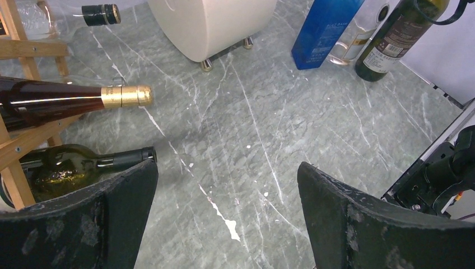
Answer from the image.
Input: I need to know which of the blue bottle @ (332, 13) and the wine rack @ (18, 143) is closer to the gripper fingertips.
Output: wine rack
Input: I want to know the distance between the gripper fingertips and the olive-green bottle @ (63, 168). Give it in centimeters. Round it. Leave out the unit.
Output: 27
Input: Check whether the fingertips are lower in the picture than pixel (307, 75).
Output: yes
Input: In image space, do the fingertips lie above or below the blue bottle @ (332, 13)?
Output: below
